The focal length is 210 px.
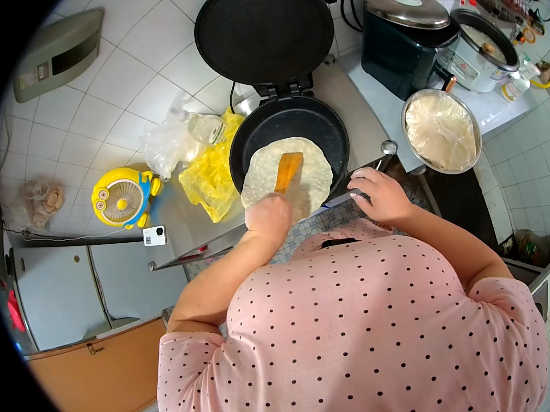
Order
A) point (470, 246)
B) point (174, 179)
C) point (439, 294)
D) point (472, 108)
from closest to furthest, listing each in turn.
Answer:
point (439, 294) < point (470, 246) < point (472, 108) < point (174, 179)

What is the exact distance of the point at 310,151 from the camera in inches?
19.41

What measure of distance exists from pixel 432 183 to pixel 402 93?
775 mm

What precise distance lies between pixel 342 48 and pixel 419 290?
73.2 centimetres

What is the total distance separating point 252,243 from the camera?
328 mm

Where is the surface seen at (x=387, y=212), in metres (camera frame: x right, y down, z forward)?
(0.190, 0.011, 0.324)

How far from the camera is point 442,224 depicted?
0.273m

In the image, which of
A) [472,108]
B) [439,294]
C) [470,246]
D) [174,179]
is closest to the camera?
[439,294]

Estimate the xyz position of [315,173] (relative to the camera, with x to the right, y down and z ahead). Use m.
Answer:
(0.095, -0.077, 0.490)

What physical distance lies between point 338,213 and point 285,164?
90.3cm

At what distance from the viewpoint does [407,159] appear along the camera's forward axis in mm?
501

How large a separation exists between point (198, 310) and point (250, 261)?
12.2 cm

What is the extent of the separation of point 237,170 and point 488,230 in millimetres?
1454

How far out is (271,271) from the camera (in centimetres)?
26.9

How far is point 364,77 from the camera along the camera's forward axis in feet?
1.774

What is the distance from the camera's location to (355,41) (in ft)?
1.638

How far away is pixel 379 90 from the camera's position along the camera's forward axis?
53.1cm

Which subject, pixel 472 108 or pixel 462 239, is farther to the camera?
pixel 472 108

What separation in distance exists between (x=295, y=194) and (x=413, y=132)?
34.7cm

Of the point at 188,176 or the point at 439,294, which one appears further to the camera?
the point at 188,176

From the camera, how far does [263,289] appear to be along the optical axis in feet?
0.795

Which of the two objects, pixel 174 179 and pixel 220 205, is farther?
pixel 174 179

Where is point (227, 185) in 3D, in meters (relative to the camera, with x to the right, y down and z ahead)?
(-0.133, -0.056, 0.585)
